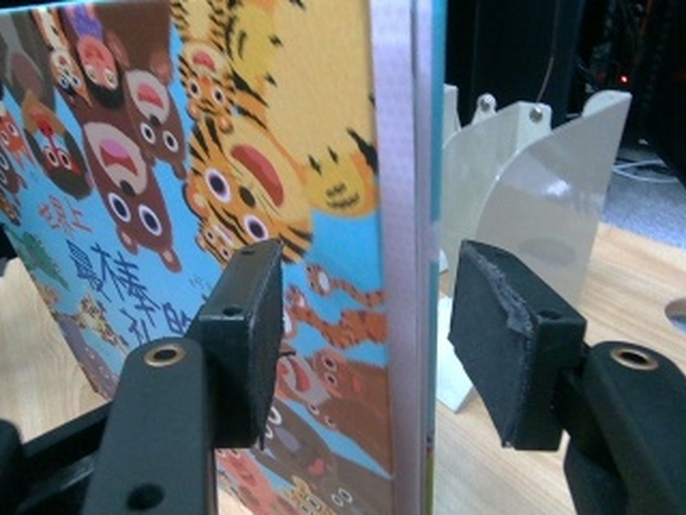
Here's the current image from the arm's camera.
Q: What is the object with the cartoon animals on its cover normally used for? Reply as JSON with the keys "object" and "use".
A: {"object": "picture book", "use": "reading"}
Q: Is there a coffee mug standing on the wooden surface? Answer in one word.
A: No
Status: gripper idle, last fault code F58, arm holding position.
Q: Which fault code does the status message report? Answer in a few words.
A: Fault code F58
Q: closest to cam between the spot at (13,312) and the cover at (189,162)?
A: The cover at (189,162), by the look of it.
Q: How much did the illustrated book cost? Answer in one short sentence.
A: The photo doesn't show what the book cost, so I can't tell.
